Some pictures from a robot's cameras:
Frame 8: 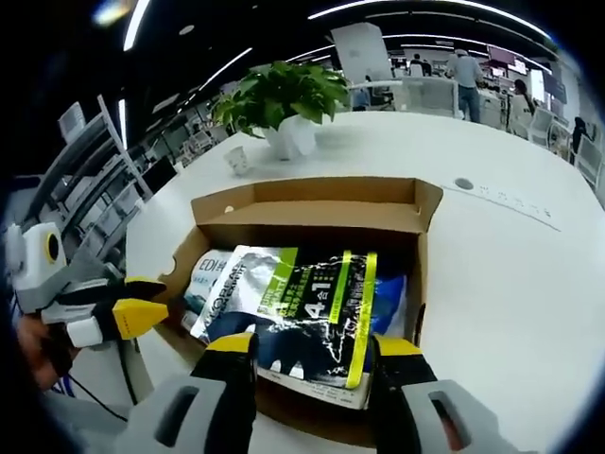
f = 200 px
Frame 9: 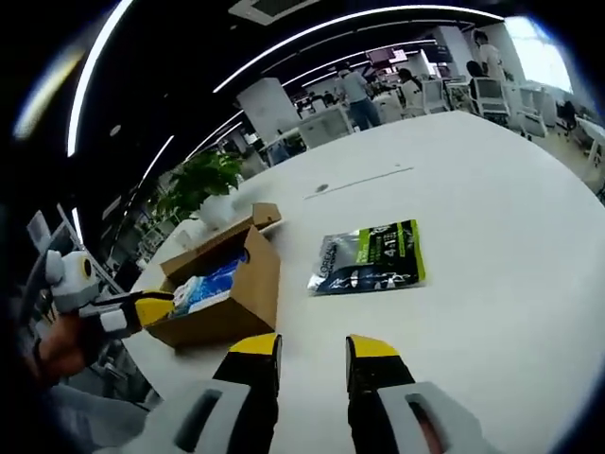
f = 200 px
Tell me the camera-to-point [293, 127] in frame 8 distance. 47.7 cm
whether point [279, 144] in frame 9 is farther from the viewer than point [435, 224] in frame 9 Yep
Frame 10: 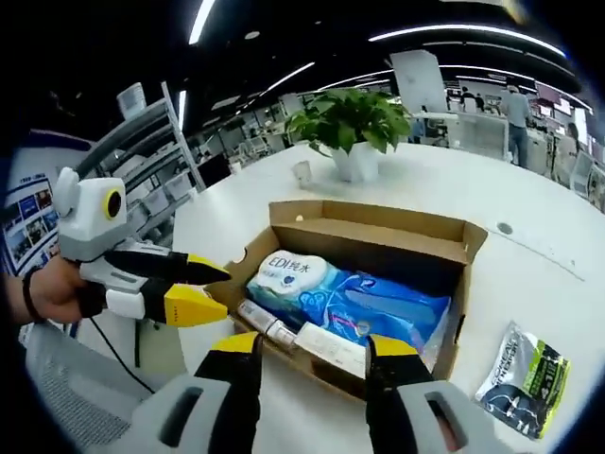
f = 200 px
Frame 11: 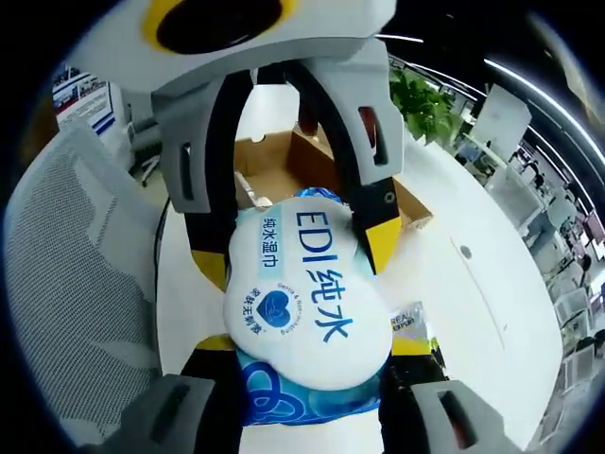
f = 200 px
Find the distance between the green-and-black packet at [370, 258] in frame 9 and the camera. 27.1 cm
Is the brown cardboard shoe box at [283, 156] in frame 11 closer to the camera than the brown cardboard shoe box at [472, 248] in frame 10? Nope
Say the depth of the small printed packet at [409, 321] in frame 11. 25.1 cm
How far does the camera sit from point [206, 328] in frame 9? 25.0 cm
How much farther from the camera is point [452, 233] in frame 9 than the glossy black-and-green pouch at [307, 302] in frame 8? 7.2 cm
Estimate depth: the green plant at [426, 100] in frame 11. 41.1 cm
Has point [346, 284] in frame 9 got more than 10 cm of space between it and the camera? Yep
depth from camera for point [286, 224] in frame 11 10.2 cm
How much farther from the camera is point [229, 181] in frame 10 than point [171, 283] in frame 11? 99.5 cm
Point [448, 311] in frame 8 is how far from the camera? 16.9 cm
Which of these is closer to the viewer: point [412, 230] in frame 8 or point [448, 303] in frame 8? Point [412, 230] in frame 8
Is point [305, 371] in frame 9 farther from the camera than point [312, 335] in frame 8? Yep
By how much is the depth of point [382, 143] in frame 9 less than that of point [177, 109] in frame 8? 321.2 cm
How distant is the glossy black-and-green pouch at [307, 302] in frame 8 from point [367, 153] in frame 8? 42.9 cm
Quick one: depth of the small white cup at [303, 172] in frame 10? 66.0 cm
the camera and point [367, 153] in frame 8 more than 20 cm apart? Yep
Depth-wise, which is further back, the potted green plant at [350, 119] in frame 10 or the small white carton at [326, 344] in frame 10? The potted green plant
